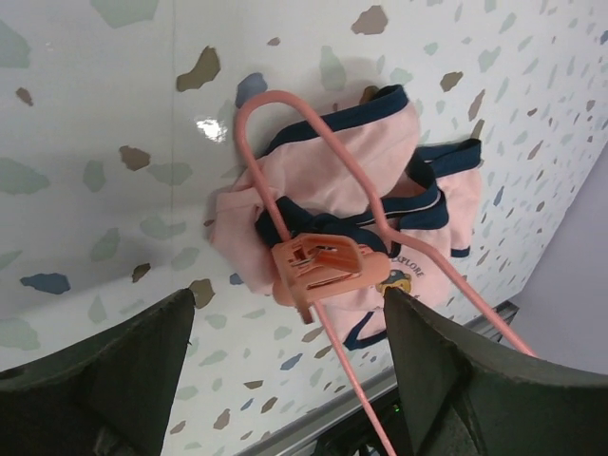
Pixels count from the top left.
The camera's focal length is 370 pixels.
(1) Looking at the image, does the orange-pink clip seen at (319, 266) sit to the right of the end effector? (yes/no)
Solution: yes
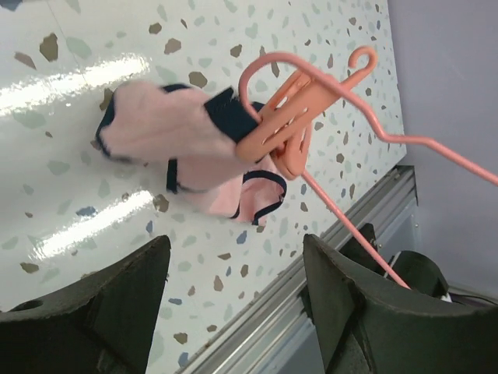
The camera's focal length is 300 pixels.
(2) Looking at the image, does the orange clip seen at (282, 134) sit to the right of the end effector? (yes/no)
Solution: yes
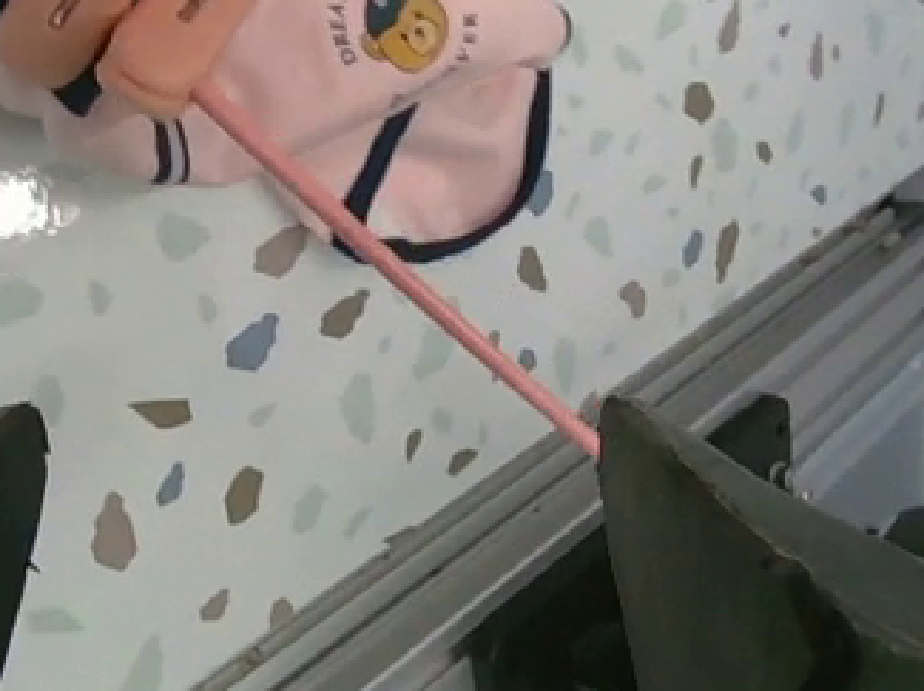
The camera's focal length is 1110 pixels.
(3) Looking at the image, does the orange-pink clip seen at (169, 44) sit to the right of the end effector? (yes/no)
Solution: no
